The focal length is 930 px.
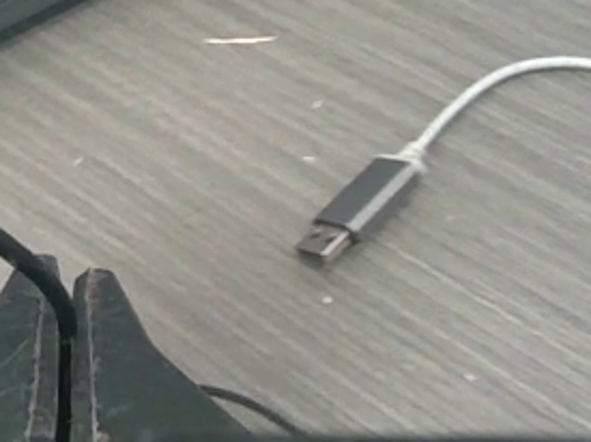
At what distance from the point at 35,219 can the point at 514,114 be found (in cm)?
16.5

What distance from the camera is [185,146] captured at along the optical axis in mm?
318

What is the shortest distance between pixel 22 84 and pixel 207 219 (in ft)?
0.301

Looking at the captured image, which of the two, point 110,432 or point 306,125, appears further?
point 306,125

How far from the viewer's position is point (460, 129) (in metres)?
0.330

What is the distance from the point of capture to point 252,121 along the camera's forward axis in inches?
12.87

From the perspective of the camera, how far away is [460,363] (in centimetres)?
27.9

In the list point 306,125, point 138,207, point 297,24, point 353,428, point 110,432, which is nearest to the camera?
point 110,432

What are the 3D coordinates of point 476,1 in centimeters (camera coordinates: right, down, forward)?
(6.5, -8.3, 36.8)

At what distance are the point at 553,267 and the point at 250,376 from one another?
97 mm

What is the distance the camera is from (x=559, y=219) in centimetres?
31.0

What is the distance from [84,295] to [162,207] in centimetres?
17.9

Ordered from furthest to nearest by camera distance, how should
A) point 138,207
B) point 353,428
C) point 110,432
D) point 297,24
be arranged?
point 297,24 > point 138,207 > point 353,428 > point 110,432

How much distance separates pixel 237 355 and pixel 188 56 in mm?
124

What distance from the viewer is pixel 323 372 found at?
0.901 ft

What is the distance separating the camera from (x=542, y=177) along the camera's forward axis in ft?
1.048

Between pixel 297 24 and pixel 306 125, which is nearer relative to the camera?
pixel 306 125

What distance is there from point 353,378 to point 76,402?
190mm

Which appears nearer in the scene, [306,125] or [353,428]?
[353,428]

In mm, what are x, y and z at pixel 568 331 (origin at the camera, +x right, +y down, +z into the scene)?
(75, 31, 288)

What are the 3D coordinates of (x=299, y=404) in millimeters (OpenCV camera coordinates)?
(0, 51, 268)

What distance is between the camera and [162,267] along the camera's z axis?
290mm

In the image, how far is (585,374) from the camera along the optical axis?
0.281 meters
